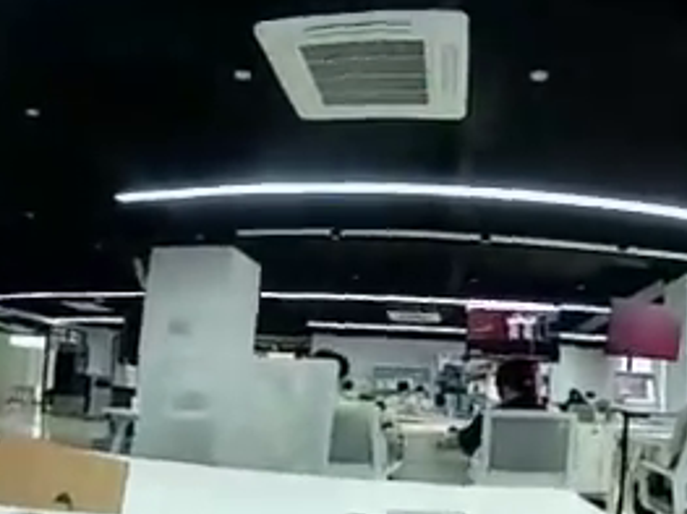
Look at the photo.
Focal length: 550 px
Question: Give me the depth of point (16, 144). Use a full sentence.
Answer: The distance from the camera to point (16, 144) is 347.4 centimetres.

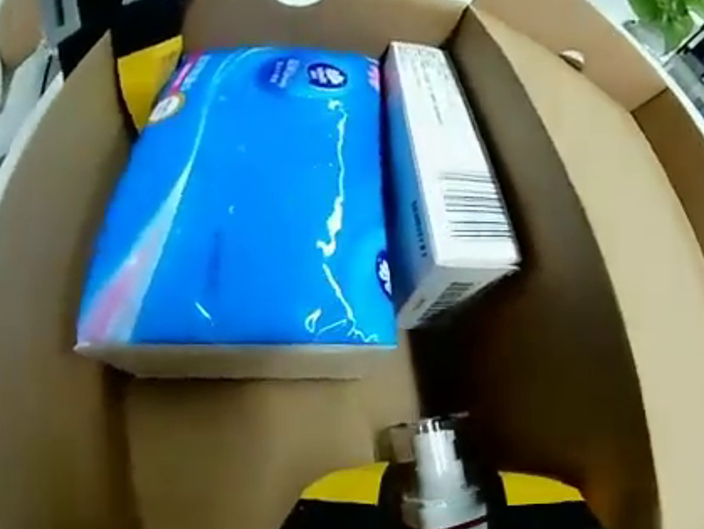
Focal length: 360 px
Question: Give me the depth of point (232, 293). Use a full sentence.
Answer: The distance from the camera to point (232, 293) is 8.7 centimetres.

